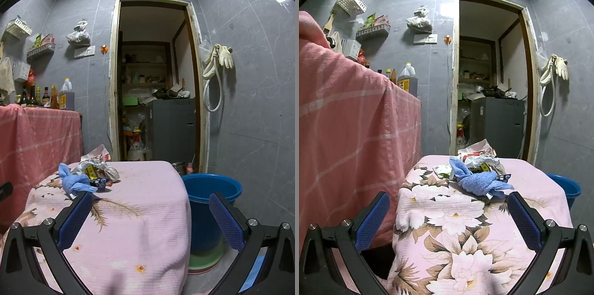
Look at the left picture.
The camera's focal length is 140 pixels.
**Question:** Less than 1.5 meters from the camera: is that where the white hose at x=220, y=92 is? (yes/no)
**Answer:** yes

**Question:** Which is the more distant of the big oil jug at x=66, y=95 and the open wooden doorway at x=114, y=90?
**Answer:** the open wooden doorway

**Question:** Check if the spot at x=256, y=153 is closer to camera than the spot at x=76, y=51. (yes/no)
**Answer:** yes

**Question:** From where this photo was taken, how far away is the spot at x=175, y=65? Round it.
**Answer:** 1.96 meters

**Question:** Tell me the distance from the viewpoint to the spot at x=179, y=171. Round it.
**Answer:** 1.24 meters

**Question:** Going by depth from the camera, is the spot at x=98, y=212 the nearer one relative to the spot at x=120, y=261? (yes/no)
**Answer:** no

